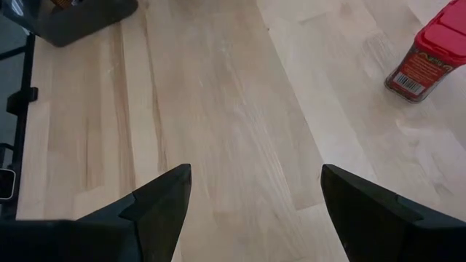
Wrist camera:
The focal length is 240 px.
> Alignment to the lid located at column 442, row 35, two components please: lateral and vertical. A rough figure will do. Answer in a sentence.
Along its own axes, the gripper should go toward the lid located at column 442, row 35 by 18 centimetres to the right and 6 centimetres up.
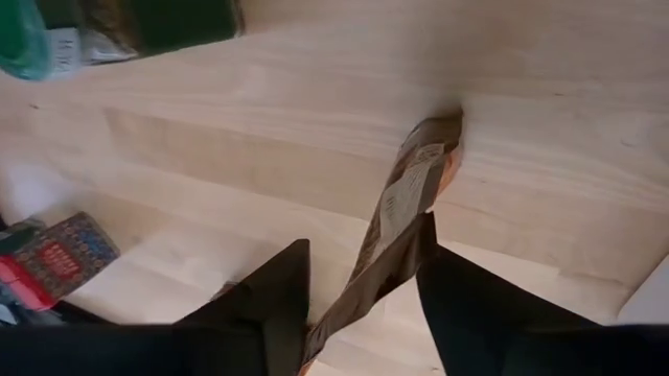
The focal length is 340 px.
> Alignment to the green-lidded jar located at column 61, row 34, two components please: lateral and vertical. A rough figure will do. Answer in a sentence.
Along its own axes, the gripper should go toward the green-lidded jar located at column 61, row 34 by 10 centimetres to the left and 7 centimetres up.
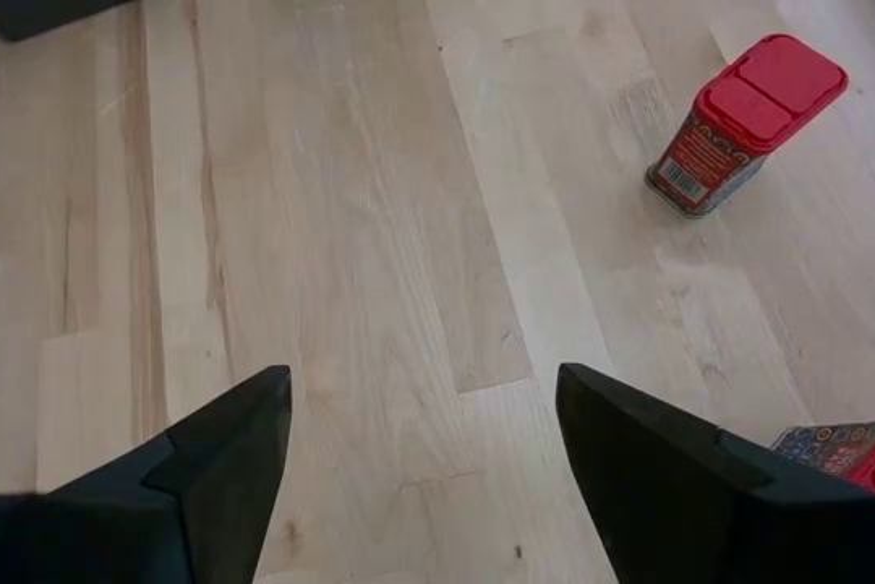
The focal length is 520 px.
> Alignment to the red paprika tin located at column 776, row 88, two components please: lateral and vertical. A rough figure will do. Answer in a sentence.
Along its own axes, the gripper should go toward the red paprika tin located at column 776, row 88 by 20 centimetres to the right and 6 centimetres up.
